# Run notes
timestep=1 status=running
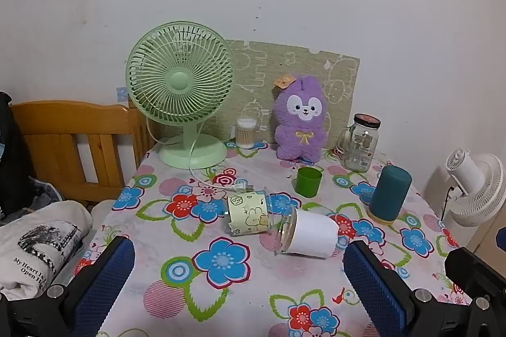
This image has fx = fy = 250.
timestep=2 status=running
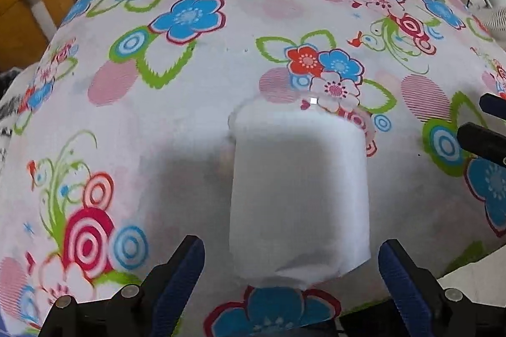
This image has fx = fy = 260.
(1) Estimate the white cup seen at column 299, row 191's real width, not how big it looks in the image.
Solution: 8.7 cm.
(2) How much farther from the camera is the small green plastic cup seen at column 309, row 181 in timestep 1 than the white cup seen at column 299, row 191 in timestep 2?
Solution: 32.5 cm.
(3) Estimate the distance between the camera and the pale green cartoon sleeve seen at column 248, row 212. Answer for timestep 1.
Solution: 37.0 cm.
